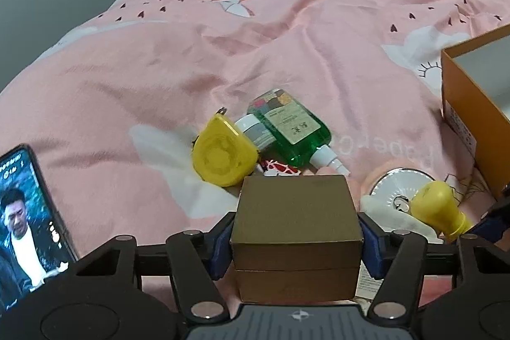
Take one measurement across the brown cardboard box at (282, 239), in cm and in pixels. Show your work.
Physical size ≈ 5.4 cm
Edge pixels: (231, 239), (362, 241)
Size in the image = √((362 - 231)² + (241 - 239)²) = 131 px
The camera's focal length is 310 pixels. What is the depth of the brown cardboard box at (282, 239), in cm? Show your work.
Depth = focal length · physical size / size in the image = 310 · 5.4 / 131 = 12.8 cm
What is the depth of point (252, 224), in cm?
13.1
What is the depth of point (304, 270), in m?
0.12
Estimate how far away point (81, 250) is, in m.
0.12
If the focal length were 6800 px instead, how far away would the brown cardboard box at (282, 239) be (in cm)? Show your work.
Depth = focal length · physical size / size in the image = 6800 · 5.4 / 131 = 280.3 cm
